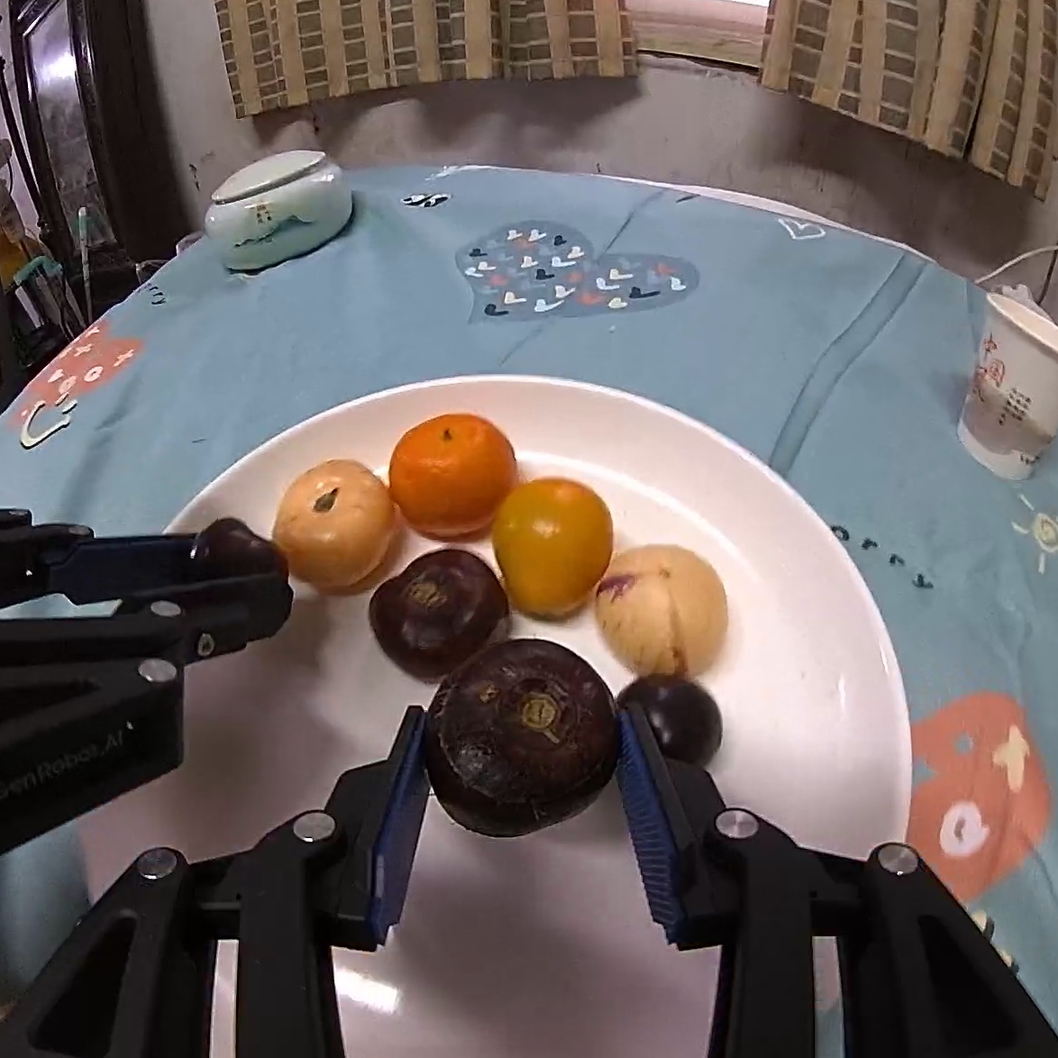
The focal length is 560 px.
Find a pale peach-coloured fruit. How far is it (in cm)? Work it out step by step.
Location: (335, 524)
Endpoints: (308, 583), (364, 465)
Size in the image = √((364 - 308)² + (583 - 465)²) = 131 px
Real size ≈ 4.4 cm
Distance from the camera = focal length × real size / size in the image = 560 × 4.4 / 131 = 18.8 cm
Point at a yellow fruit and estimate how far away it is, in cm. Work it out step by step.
Location: (551, 546)
Endpoints: (552, 477), (552, 620)
Size in the image = 620 - 477 = 143 px
Real size ≈ 4.3 cm
Distance from the camera = focal length × real size / size in the image = 560 × 4.3 / 143 = 16.8 cm
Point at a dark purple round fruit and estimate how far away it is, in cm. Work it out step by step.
Location: (523, 736)
Endpoints: (427, 768), (613, 701)
Size in the image = √((613 - 427)² + (768 - 701)²) = 198 px
Real size ≈ 4.0 cm
Distance from the camera = focal length × real size / size in the image = 560 × 4.0 / 198 = 11.3 cm
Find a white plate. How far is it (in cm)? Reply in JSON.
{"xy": [807, 533], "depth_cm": 16.1}
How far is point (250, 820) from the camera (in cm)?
14.6
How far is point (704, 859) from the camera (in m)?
0.07
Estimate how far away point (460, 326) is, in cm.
28.8
